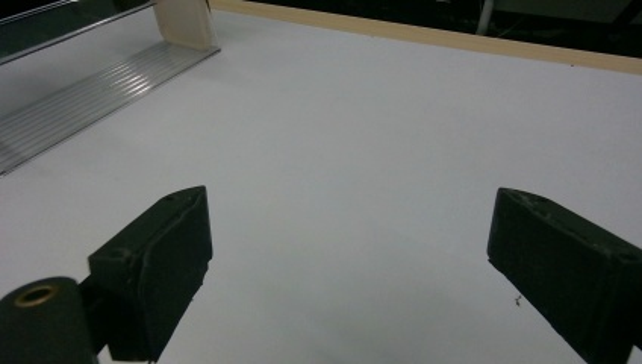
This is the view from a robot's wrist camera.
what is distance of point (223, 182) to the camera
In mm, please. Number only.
233
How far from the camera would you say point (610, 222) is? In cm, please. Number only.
18.6
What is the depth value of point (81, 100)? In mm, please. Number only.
328
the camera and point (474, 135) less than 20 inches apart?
yes
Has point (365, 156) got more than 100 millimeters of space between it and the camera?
yes
